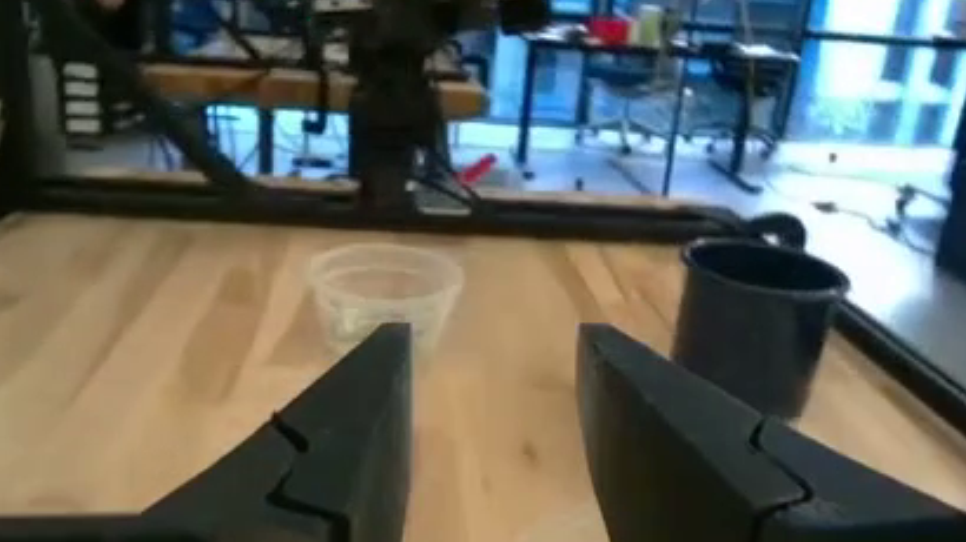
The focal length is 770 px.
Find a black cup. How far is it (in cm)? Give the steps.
Pixel: (764, 293)
Endpoints: (684, 295), (823, 347)
Size in the image = sqrt((823 - 684)^2 + (347 - 295)^2) = 148 px
True size ≈ 8.5 cm
Depth = focal length * true size / size in the image = 770 * 8.5 / 148 = 44.2 cm
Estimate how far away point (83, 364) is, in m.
0.477
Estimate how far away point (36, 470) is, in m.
0.377
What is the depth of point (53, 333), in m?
0.511
